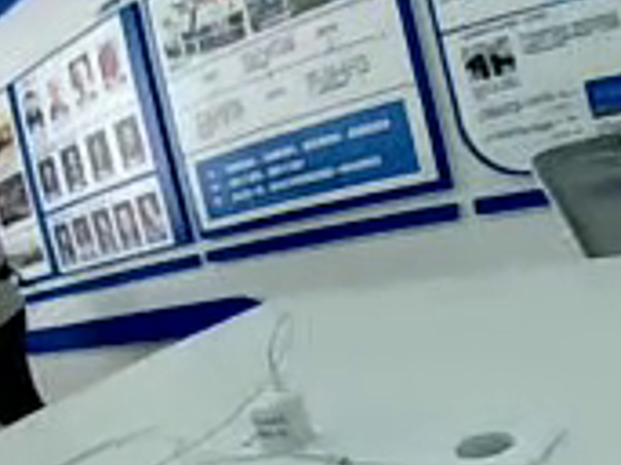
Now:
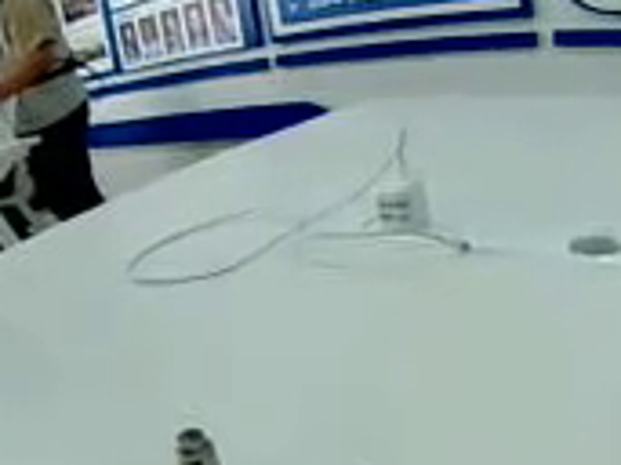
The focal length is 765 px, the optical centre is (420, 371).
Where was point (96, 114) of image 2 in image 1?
[35, 319]
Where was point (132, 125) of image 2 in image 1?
[73, 328]
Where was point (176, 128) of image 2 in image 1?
[115, 330]
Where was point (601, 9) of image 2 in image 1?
[517, 170]
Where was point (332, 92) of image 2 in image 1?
[263, 285]
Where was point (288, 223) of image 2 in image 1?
[176, 444]
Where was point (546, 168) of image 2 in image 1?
[444, 357]
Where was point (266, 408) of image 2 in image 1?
out of view
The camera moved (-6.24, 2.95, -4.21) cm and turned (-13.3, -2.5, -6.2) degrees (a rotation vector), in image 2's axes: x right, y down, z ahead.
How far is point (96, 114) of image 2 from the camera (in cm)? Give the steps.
In image 1: (35, 319)
Lens distortion: too large to triangulate
Depth ≈ 392.6 cm
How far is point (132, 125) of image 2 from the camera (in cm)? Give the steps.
In image 1: (73, 328)
Lens distortion: too large to triangulate
Depth ≈ 376.4 cm
